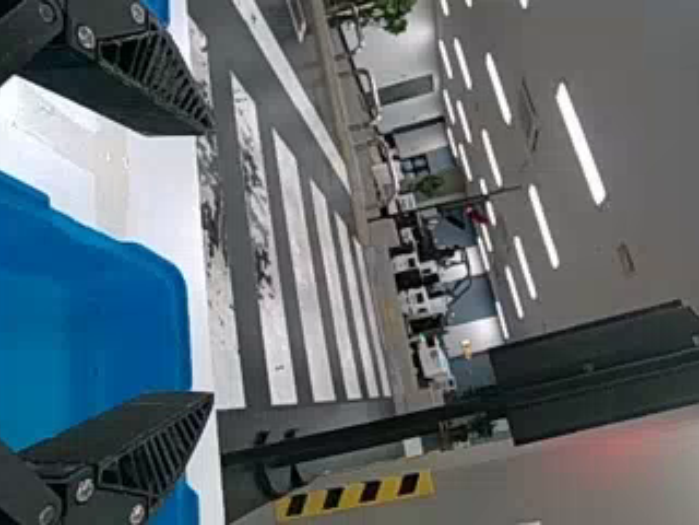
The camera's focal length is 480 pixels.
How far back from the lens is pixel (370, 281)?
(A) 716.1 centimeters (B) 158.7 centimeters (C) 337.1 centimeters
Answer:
(A) 716.1 centimeters
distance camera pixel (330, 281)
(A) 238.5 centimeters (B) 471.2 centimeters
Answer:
(B) 471.2 centimeters
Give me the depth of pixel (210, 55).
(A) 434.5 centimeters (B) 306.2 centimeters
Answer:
(B) 306.2 centimeters
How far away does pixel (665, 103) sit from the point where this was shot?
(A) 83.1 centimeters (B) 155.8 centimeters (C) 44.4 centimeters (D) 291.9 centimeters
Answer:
(D) 291.9 centimeters
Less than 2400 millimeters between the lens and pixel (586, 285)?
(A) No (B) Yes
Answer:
(A) No
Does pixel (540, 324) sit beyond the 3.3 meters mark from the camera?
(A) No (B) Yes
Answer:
(B) Yes
